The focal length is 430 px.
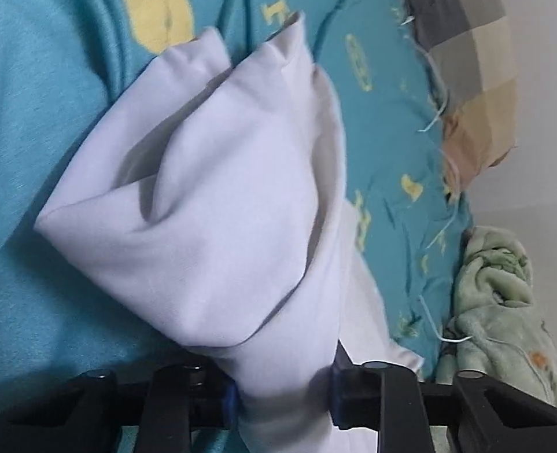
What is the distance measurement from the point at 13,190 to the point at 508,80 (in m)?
1.220

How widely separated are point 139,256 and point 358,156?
372 millimetres

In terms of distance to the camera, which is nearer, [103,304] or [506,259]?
[103,304]

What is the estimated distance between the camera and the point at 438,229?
83.9cm

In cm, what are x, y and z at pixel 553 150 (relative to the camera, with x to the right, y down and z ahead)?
(93.7, -26.6, 125.3)

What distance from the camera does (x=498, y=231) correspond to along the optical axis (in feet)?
3.479

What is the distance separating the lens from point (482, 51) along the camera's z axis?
3.119ft

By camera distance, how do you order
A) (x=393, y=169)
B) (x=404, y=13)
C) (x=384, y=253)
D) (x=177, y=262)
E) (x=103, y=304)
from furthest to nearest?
(x=404, y=13) > (x=393, y=169) > (x=384, y=253) > (x=103, y=304) > (x=177, y=262)

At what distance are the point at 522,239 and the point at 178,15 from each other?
1463 mm

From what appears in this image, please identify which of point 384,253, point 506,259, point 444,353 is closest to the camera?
point 384,253

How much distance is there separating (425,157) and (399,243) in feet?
0.995

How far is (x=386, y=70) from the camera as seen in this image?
614 mm

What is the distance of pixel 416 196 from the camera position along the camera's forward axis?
622 mm

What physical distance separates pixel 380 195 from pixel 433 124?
469mm

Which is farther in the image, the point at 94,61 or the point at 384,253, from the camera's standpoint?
the point at 384,253

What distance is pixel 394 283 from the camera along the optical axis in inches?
19.32

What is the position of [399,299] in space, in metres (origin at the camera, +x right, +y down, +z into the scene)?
(0.149, 0.090, 0.515)

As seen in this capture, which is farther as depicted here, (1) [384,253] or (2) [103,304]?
(1) [384,253]

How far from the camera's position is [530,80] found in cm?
114.6

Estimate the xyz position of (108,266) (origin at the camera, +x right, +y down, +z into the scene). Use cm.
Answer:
(-4.4, 1.0, 10.7)

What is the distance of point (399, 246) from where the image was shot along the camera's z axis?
20.67 inches

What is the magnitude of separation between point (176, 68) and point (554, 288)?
1.334 m

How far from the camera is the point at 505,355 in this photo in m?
0.638
